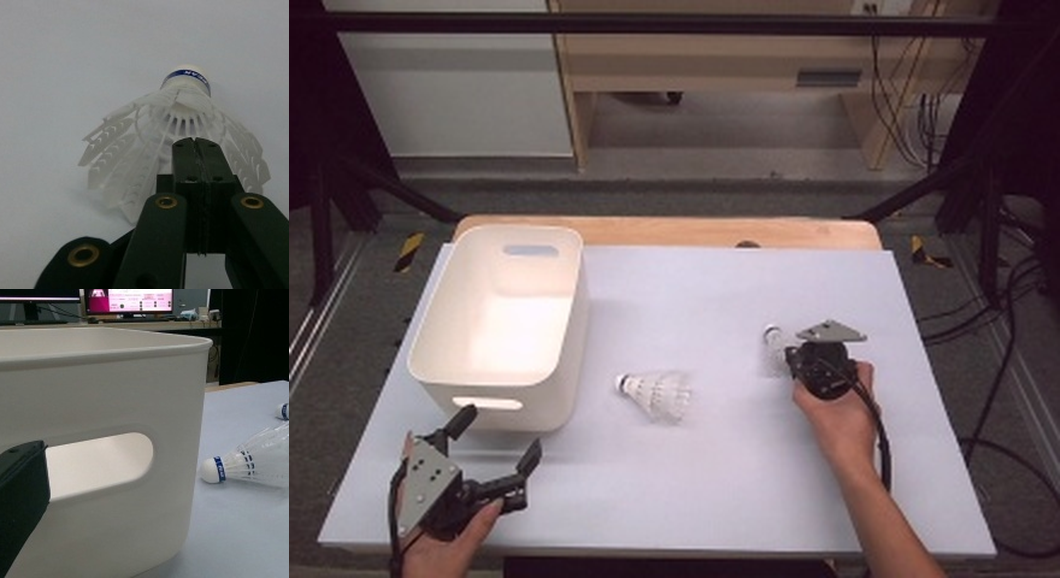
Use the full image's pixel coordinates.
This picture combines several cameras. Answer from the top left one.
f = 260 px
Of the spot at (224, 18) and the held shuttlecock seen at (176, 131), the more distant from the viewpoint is the spot at (224, 18).
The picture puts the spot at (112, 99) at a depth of 150 millimetres.
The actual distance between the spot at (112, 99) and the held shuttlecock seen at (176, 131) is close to 47 millimetres.
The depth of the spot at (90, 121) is 143 millimetres.
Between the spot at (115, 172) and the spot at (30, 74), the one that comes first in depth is the spot at (115, 172).
